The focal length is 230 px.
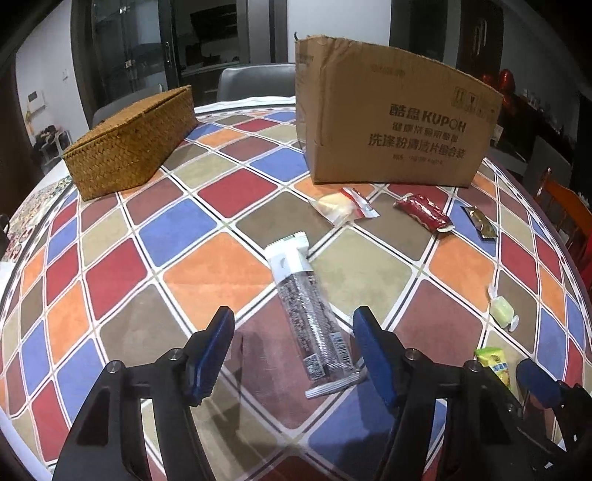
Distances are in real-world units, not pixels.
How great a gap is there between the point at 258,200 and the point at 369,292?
133 millimetres

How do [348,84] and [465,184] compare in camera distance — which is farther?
[465,184]

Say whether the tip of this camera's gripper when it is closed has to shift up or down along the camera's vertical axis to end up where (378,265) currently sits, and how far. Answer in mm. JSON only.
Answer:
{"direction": "up", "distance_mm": 25}

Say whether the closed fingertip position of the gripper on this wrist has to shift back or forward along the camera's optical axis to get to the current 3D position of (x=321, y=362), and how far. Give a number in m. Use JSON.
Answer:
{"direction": "back", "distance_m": 0.024}

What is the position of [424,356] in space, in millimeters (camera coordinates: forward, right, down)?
(73, 52, 41)

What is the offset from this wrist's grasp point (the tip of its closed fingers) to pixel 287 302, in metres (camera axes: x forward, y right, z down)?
(0.006, -0.003, -0.004)

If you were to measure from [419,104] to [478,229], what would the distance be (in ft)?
0.468

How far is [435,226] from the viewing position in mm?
175

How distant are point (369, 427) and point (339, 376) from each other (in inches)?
1.52

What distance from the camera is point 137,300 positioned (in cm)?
14.3

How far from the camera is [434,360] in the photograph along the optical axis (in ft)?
0.373

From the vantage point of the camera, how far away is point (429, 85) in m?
0.138

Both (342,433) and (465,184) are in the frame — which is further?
(465,184)

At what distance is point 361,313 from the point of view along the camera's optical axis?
107 mm

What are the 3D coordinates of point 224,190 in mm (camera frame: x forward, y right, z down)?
(227, -73, -64)

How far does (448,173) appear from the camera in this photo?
221 mm

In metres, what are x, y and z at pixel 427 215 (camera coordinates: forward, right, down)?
(0.181, 0.123, -0.033)

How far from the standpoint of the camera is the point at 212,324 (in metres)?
0.096

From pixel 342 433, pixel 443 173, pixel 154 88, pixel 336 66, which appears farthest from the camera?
pixel 154 88

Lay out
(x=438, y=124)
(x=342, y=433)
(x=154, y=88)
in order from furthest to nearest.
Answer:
(x=154, y=88) > (x=438, y=124) > (x=342, y=433)

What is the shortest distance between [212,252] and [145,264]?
2.53 inches

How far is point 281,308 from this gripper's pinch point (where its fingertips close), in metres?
0.015

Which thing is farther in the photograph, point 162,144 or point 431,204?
point 162,144

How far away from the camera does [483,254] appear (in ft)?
0.551

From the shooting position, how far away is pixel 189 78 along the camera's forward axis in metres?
2.289

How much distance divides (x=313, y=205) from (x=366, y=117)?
3.78 inches

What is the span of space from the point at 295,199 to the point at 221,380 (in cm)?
16.6
